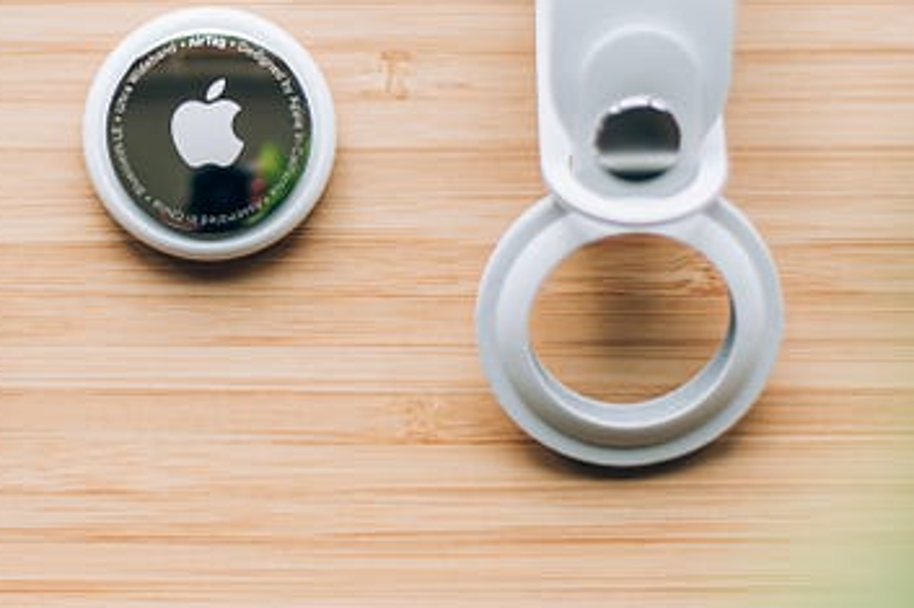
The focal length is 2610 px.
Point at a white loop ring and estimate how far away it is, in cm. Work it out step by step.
Pixel: (651, 415)
Opposite edges: (477, 342), (778, 335)
Size in pixels = √((778 - 477)² + (342 - 335)²) = 301 px
Real size ≈ 3.8 cm
Distance = focal length × real size / size in pixels = 2610 × 3.8 / 301 = 33.0 cm
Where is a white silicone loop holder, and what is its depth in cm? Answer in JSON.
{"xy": [633, 86], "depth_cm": 32.2}
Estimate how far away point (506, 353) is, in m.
0.335
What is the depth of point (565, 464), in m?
0.340
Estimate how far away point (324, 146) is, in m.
0.337
